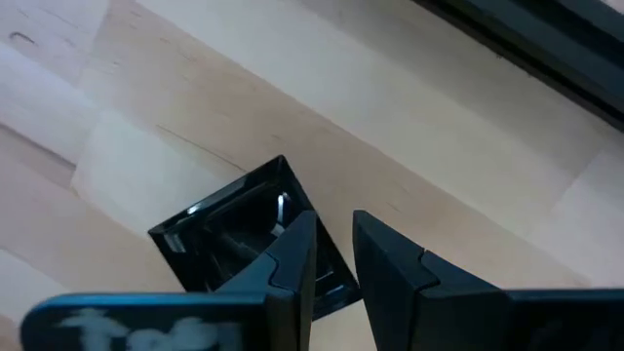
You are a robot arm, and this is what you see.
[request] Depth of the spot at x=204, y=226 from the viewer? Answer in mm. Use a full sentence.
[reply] From the lens, the spot at x=204, y=226 is about 128 mm away.
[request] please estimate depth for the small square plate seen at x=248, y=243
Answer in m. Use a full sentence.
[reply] The distance between the lens and the small square plate seen at x=248, y=243 is 0.129 m.
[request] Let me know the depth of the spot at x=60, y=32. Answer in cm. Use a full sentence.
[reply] The spot at x=60, y=32 appears at a camera distance of 13.2 cm.
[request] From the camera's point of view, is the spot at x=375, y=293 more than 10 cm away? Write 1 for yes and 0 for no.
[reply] 0
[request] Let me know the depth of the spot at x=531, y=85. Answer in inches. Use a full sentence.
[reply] Seen from the camera, the spot at x=531, y=85 lies at a depth of 4.6 in.
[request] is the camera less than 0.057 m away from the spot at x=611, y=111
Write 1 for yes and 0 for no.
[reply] 0
